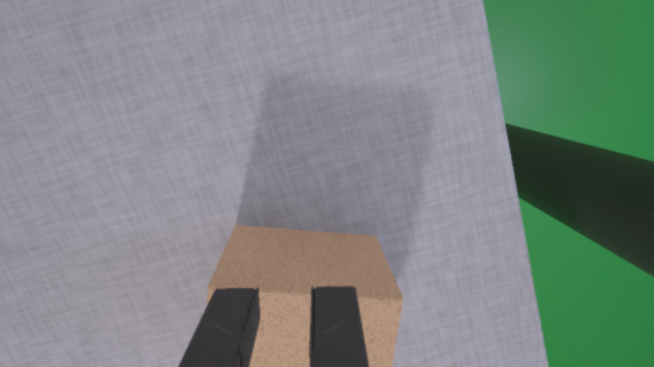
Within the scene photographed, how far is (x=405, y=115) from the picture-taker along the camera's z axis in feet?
0.716

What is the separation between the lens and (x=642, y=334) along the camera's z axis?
1.149 meters

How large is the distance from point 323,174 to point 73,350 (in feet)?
0.591

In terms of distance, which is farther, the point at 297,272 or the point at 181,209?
the point at 181,209

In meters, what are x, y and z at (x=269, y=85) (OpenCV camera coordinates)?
(-0.029, -0.050, 0.211)

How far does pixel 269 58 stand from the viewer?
20.7 cm

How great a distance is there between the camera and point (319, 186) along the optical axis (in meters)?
0.226

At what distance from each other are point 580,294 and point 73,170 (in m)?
1.240

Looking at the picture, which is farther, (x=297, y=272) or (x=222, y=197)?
(x=222, y=197)

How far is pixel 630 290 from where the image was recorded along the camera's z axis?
111.0 cm

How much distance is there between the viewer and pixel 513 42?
0.923m

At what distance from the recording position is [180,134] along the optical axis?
0.215 m

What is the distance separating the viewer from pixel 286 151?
220 mm

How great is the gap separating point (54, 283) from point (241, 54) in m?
0.165

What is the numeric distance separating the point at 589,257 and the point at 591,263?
0.72 inches

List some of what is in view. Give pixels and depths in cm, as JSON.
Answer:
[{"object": "box", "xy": [288, 300], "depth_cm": 16.6}]

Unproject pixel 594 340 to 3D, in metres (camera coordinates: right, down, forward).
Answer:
(0.744, 0.435, 1.145)
